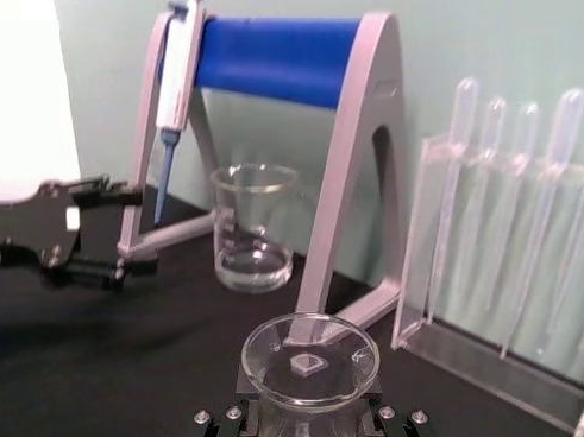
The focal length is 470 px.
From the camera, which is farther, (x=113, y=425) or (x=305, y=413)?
(x=113, y=425)

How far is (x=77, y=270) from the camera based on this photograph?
30.7cm

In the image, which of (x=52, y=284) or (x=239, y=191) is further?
(x=239, y=191)

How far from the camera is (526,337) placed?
405 mm

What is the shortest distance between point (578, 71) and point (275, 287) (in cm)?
32.9

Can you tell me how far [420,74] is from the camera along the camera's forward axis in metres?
0.417

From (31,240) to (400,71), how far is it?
0.955 ft

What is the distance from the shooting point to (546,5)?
0.336 meters

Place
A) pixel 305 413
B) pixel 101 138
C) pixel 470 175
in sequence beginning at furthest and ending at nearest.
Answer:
pixel 101 138
pixel 470 175
pixel 305 413

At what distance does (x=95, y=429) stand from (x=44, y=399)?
0.055 m

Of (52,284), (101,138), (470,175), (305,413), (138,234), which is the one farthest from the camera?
(101,138)

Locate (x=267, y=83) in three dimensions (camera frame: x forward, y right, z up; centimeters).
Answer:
(40.7, -2.2, 11.7)

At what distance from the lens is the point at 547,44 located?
342 mm

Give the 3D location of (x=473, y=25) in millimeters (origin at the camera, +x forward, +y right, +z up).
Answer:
(375, 144, 153)

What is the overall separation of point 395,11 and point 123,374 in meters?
0.386

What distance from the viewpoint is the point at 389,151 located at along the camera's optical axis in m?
0.391

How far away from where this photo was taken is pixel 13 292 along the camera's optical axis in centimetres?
46.7

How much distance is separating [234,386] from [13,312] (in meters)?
0.236

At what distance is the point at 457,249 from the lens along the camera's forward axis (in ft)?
1.406

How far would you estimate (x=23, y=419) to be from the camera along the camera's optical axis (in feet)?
1.045

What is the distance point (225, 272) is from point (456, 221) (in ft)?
0.770

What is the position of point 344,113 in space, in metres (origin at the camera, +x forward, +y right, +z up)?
(0.346, 0.038, 0.077)

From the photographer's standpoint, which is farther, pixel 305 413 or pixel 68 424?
pixel 68 424
